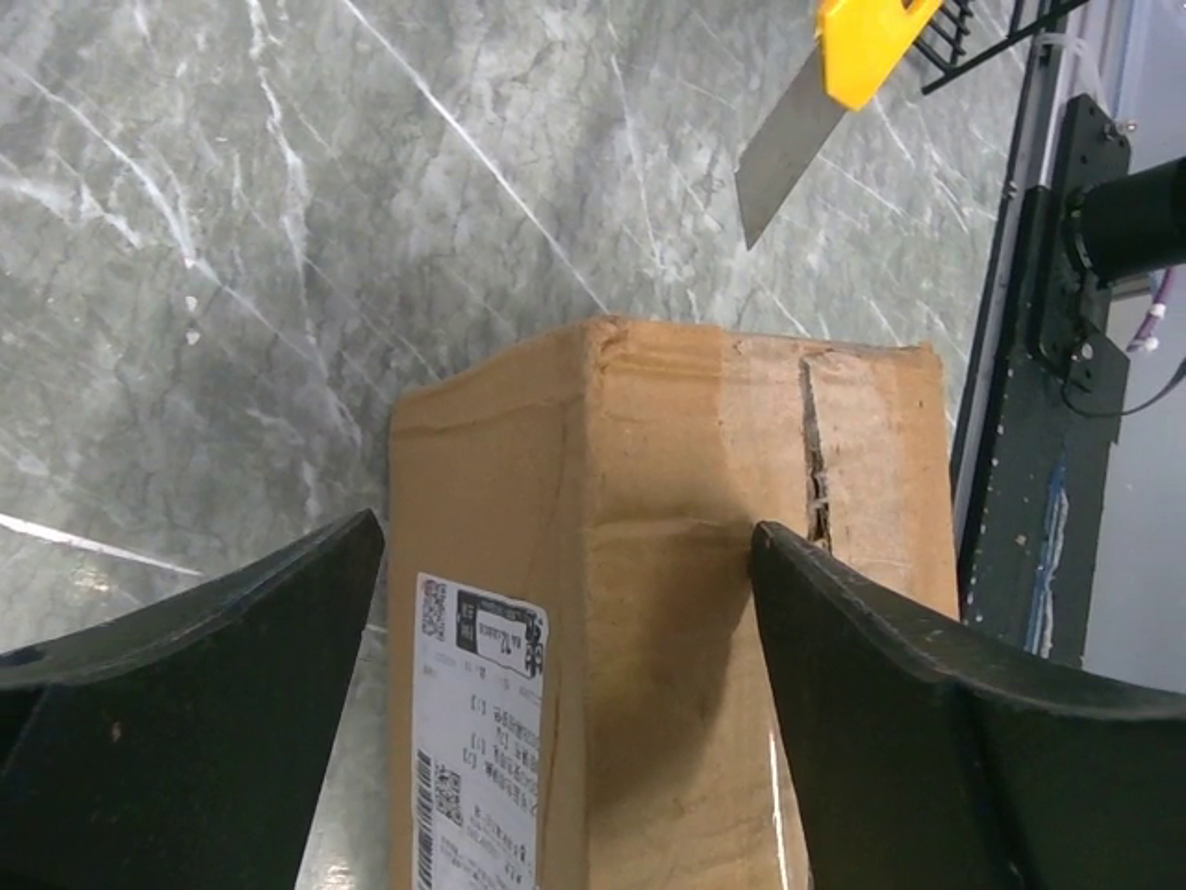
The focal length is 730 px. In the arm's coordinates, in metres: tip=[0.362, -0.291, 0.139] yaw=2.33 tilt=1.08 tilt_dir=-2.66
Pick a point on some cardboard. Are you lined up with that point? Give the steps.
Cardboard: pixel (590, 477)
Going straight down, the gripper lands at: (561, 535)
Gap right in the image ≈ 0.000 m
Gap up in the image ≈ 0.011 m
Image right, in the arm's axes = (cos(yaw), sin(yaw)) = (cos(2.33), sin(2.33)) = (-0.688, 0.725)
Image up, in the arm's axes = (-sin(yaw), cos(yaw)) = (-0.725, -0.688)
Move = gap right * image right + gap up * image up = 0.000 * (-0.688, 0.725) + 0.011 * (-0.725, -0.688) = (-0.008, -0.008) m
Goal = tip + move = (0.362, -0.291) + (-0.008, -0.008) = (0.354, -0.299) m
Distance to move = sqrt((-0.008)^2 + (-0.008)^2) = 0.011 m
Lined up (within 0.02 m)? 0.011 < 0.02, so yes
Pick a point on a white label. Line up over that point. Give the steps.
White label: pixel (479, 640)
Going straight down, the gripper lands at: (561, 535)
Gap right in the image ≈ -0.004 m
Gap up in the image ≈ -0.026 m
Image right, in the arm's axes = (cos(yaw), sin(yaw)) = (cos(2.33), sin(2.33)) = (-0.688, 0.725)
Image up, in the arm's axes = (-sin(yaw), cos(yaw)) = (-0.725, -0.688)
Move = gap right * image right + gap up * image up = -0.004 * (-0.688, 0.725) + (-0.026) * (-0.725, -0.688) = (0.022, 0.015) m
Goal = tip + move = (0.362, -0.291) + (0.022, 0.015) = (0.384, -0.276) m
Distance to move = sqrt(0.022^2 + 0.015^2) = 0.027 m
Already lined up (within 0.02 m)? 0.027 >= 0.02, so no
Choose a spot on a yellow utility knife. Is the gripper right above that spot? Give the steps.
Yellow utility knife: pixel (862, 36)
Going straight down, the gripper lands at: (561, 535)
Gap right in the image ≈ 0.030 m
Gap up in the image ≈ 0.087 m
Image right, in the arm's axes = (cos(yaw), sin(yaw)) = (cos(2.33), sin(2.33)) = (-0.688, 0.725)
Image up, in the arm's axes = (-sin(yaw), cos(yaw)) = (-0.725, -0.688)
Move = gap right * image right + gap up * image up = 0.030 * (-0.688, 0.725) + 0.087 * (-0.725, -0.688) = (-0.084, -0.038) m
Goal = tip + move = (0.362, -0.291) + (-0.084, -0.038) = (0.278, -0.329) m
Distance to move = sqrt((-0.084)^2 + (-0.038)^2) = 0.092 m
Lined up (within 0.02 m)? 0.092 >= 0.02, so no
